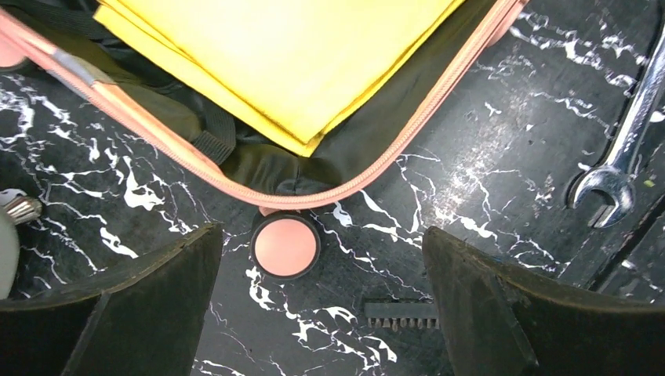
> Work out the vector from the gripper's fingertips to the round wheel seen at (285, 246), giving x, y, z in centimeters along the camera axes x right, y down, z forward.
(-2.9, 2.4, 10.8)
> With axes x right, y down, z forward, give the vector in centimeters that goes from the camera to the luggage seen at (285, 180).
(-2.7, -0.7, 22.3)
